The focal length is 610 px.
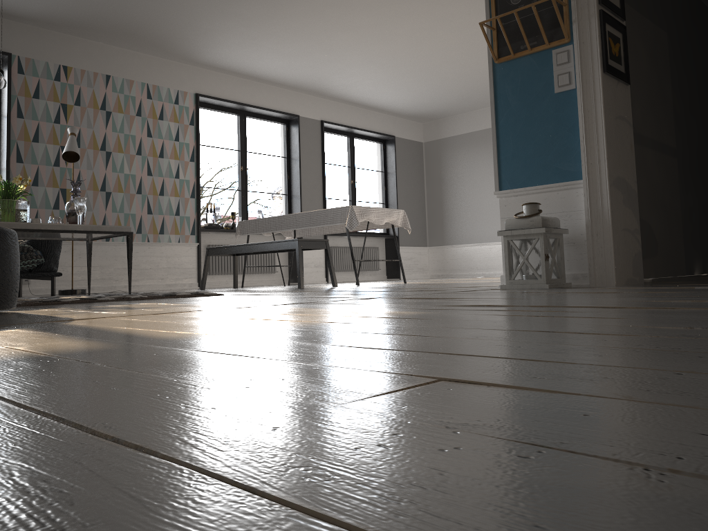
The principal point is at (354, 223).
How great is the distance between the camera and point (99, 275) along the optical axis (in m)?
7.13

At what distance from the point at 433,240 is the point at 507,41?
26.3ft

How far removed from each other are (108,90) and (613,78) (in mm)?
5980

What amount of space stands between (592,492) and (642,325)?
2.93ft

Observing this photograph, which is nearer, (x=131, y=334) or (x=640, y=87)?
(x=131, y=334)

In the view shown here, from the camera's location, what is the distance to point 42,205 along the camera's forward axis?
6754 millimetres

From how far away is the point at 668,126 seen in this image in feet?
18.2

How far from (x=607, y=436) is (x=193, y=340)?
83 cm

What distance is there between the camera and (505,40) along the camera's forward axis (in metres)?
3.82

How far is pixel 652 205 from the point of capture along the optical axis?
5.06m

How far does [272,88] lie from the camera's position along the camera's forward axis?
924 centimetres

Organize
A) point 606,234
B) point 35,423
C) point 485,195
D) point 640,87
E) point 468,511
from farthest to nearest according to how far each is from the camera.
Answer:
point 485,195 > point 640,87 > point 606,234 > point 35,423 > point 468,511

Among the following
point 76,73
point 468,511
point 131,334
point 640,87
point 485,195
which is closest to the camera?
point 468,511

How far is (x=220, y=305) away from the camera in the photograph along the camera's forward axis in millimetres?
2532

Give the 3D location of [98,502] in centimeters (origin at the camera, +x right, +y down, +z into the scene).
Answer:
(-12, 14, 30)

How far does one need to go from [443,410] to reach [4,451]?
0.31m

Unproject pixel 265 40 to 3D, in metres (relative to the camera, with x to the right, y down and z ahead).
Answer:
(-1.09, -2.24, 7.47)

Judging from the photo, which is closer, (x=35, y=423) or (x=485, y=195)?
(x=35, y=423)

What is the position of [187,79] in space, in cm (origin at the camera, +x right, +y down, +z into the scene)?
(-223, -193, 821)

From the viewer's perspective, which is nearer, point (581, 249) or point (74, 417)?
point (74, 417)

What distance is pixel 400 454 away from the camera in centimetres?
36

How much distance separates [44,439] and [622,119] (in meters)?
3.66

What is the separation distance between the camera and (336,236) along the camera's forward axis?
32.8 feet
